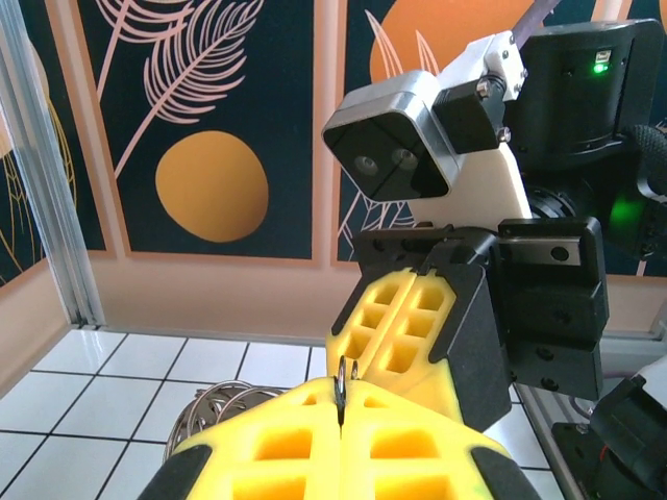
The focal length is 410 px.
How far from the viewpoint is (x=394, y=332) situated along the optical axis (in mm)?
142

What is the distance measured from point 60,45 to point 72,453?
52.6cm

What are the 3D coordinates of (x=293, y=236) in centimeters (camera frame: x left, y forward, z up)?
(6.2, 67.2, 2.5)

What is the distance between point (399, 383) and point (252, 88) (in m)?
0.535

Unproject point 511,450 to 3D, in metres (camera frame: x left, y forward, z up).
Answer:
(-0.219, 0.499, -0.242)

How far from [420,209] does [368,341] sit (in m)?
0.073

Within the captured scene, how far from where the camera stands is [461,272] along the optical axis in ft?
0.476

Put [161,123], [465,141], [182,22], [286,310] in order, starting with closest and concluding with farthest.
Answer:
[465,141] < [182,22] < [161,123] < [286,310]

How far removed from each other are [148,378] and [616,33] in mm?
623

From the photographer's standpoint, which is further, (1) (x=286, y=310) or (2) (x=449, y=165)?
(1) (x=286, y=310)

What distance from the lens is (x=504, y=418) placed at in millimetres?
543

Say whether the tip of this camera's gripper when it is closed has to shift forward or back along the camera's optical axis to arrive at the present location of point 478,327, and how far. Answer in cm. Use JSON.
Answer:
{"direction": "forward", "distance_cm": 4.3}

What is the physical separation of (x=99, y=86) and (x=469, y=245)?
0.615 meters

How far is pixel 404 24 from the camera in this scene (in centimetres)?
52.6

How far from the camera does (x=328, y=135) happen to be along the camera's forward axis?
0.519 feet

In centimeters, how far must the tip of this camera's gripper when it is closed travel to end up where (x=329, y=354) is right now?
5.8

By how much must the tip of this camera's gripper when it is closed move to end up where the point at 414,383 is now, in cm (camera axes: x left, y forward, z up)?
(-2.4, 3.0, -0.6)

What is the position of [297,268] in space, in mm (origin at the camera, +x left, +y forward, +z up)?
(57, 695, -27)

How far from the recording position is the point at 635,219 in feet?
0.699

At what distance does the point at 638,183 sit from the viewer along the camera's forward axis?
205 mm

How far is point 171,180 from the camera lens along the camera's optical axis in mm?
638

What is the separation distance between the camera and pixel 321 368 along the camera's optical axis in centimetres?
61.7

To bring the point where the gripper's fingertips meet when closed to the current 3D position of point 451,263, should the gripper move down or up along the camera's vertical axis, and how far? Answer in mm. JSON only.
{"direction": "up", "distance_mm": 30}

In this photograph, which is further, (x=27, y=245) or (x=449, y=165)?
(x=27, y=245)

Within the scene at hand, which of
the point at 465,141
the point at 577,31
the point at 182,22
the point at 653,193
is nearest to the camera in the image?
the point at 465,141

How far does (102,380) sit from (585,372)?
61.1cm

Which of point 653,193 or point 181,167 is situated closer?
point 653,193
